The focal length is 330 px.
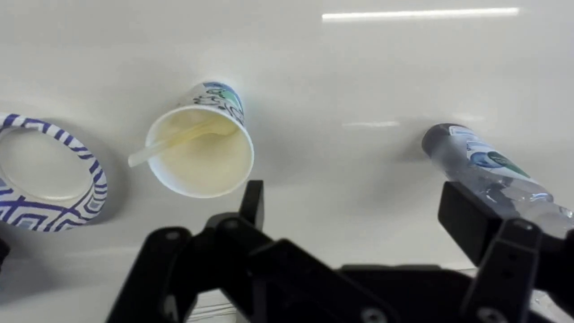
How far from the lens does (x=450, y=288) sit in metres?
0.087

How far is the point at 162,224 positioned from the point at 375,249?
32.1 centimetres

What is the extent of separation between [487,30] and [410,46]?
8.4cm

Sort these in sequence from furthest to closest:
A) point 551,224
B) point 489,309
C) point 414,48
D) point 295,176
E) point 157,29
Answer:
point 295,176
point 414,48
point 157,29
point 551,224
point 489,309

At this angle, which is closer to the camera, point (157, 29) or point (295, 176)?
point (157, 29)

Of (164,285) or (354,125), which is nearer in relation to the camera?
(164,285)

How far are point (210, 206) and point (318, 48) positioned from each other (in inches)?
9.70

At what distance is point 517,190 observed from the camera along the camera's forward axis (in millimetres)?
292

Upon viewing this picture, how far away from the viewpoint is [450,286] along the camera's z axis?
88mm

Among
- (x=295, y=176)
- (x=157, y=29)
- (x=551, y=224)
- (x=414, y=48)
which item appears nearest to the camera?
(x=551, y=224)

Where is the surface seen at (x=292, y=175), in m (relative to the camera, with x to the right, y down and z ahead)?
(0.004, 0.017, 0.429)

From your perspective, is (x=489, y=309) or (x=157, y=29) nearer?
(x=489, y=309)

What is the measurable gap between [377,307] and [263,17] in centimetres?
31.5

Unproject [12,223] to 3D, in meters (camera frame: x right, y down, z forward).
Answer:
(-0.323, 0.071, 0.385)

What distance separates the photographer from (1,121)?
1.063 feet

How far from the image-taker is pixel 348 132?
402 millimetres

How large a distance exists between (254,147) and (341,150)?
108 millimetres

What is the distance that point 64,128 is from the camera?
1.216 ft

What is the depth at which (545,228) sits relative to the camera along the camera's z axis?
27.2cm

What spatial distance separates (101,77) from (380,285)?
0.360 meters

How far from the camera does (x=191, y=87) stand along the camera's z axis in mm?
358

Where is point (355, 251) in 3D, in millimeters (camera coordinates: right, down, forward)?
(104, 139, 517)

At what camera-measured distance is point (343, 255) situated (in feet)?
1.701
